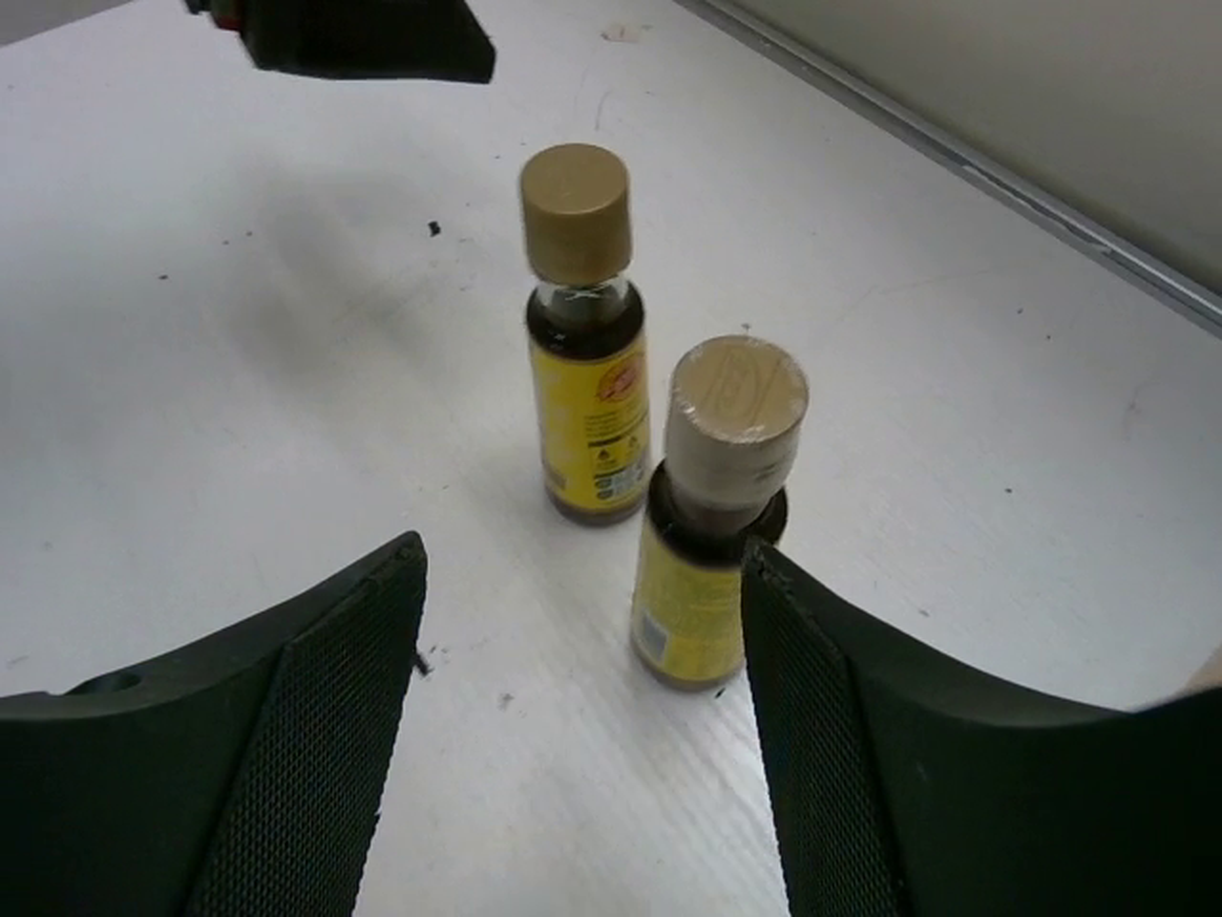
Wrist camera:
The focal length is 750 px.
How broad is the short bottle near (583, 306)? [mm] Just the number.
33
Give me the depth of the short bottle near (583, 306). [mm] Just the number.
209
